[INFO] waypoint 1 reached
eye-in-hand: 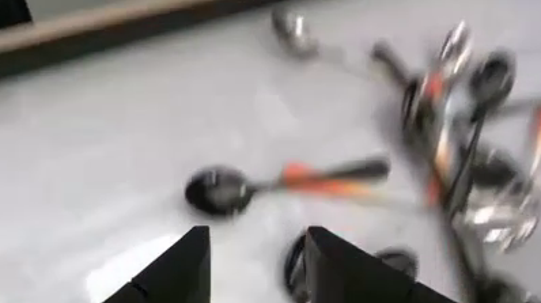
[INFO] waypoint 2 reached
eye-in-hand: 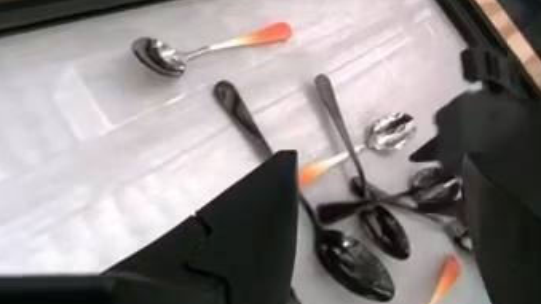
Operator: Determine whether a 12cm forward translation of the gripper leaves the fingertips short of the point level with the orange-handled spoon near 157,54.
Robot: yes
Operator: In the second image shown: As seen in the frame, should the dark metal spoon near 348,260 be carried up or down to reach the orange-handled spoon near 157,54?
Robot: up
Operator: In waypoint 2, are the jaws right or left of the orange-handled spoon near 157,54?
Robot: right
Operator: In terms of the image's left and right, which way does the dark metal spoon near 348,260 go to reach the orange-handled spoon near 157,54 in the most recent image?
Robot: left
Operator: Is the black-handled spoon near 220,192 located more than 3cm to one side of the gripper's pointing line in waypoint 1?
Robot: yes
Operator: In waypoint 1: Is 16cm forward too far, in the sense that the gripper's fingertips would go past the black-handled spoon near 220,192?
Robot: no
